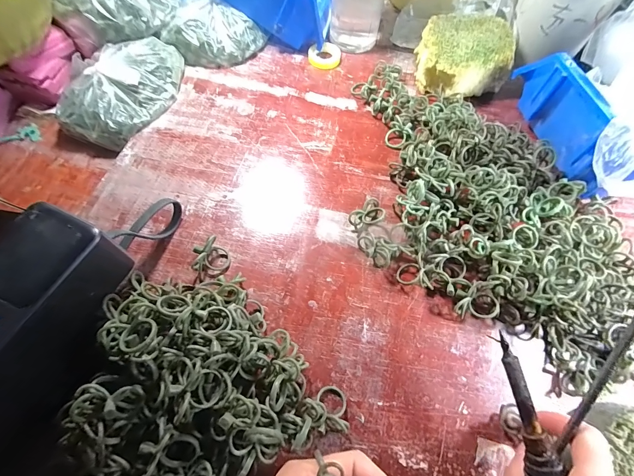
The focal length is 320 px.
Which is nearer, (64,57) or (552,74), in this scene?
(552,74)

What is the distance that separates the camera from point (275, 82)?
403mm

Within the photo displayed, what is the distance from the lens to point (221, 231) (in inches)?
11.95

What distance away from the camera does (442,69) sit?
36.6 cm

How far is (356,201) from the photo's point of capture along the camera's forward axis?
0.326m

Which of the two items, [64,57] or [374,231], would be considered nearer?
[374,231]

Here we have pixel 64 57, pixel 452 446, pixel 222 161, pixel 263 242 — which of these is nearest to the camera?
pixel 452 446

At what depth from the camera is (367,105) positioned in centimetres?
38.9

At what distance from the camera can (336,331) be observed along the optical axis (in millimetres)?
264

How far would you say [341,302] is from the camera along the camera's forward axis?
0.907 ft

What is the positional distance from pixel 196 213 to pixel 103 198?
93 mm

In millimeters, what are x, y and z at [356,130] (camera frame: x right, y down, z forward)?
(46, -125, 371)

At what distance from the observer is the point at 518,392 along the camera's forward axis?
0.598 ft

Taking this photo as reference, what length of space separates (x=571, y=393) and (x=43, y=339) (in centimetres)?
36.3

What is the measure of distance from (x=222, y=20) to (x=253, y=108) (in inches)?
4.88

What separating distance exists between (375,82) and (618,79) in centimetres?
24.9

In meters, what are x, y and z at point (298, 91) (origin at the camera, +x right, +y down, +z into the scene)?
(-0.024, -0.184, 0.397)

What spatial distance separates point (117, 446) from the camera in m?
0.198

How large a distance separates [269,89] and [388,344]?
1.077ft

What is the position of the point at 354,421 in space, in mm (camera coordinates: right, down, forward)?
(28, 136, 235)

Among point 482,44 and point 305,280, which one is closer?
point 305,280

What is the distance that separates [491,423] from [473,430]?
15mm

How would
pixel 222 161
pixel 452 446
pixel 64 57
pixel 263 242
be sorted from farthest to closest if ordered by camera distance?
pixel 64 57 → pixel 222 161 → pixel 263 242 → pixel 452 446
